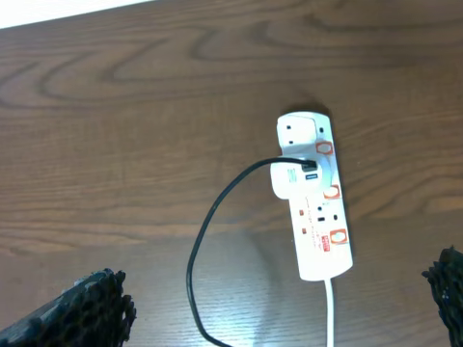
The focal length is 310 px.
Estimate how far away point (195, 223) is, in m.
0.42
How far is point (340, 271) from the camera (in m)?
0.37
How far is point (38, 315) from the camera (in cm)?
6.7
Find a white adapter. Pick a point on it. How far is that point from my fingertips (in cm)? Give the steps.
Where the fingertips would meet: at (264, 287), depth ≈ 9.5 cm
White adapter: at (308, 186), depth ≈ 35.3 cm
Forward = object depth - fingertip depth = 35.3 - 9.5 = 25.8 cm
Right of the fingertips ≈ 4.9 cm
Down from the fingertips ≈ -1.9 cm
Straight-line distance = √(forward² + right² + down²) = √(25.8² + 4.9² + (-1.9)²) = 26.3 cm
